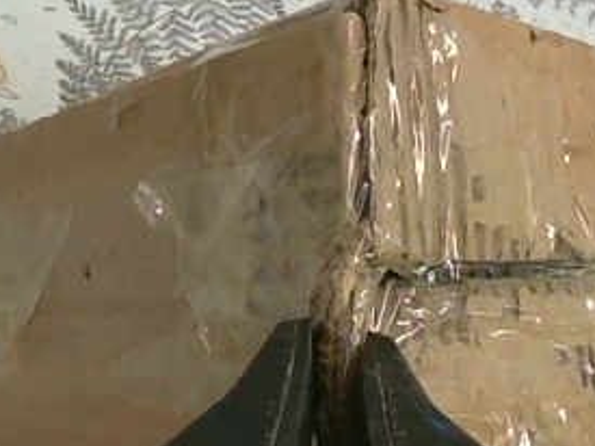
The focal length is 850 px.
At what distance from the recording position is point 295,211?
14.6 cm

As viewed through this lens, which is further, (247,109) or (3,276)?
(3,276)

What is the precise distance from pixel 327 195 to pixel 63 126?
0.309 feet

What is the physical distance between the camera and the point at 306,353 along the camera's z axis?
129 mm

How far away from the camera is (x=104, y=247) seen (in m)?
0.190

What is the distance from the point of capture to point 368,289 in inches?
5.44

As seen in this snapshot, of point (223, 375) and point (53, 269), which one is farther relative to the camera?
point (53, 269)

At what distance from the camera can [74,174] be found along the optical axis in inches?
7.99

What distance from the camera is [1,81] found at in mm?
335

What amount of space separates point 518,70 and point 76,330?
4.45 inches

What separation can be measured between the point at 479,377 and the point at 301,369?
5.1cm

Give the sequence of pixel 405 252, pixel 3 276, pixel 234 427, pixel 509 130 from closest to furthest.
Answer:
1. pixel 234 427
2. pixel 405 252
3. pixel 509 130
4. pixel 3 276

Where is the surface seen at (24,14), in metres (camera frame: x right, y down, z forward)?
(-0.108, -0.083, 0.345)

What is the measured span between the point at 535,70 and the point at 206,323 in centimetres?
8.6

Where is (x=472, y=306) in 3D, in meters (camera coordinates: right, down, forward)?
(0.033, 0.016, 0.160)

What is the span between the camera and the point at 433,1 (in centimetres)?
15.9

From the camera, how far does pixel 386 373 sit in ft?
0.385

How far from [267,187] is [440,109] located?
0.035 m

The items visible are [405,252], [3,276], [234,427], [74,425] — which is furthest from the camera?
[3,276]

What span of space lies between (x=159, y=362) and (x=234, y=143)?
0.047 meters

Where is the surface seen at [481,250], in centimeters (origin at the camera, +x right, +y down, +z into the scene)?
(3.4, 0.5, 15.7)

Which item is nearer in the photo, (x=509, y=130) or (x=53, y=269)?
(x=509, y=130)

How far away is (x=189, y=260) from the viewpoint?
0.545 ft
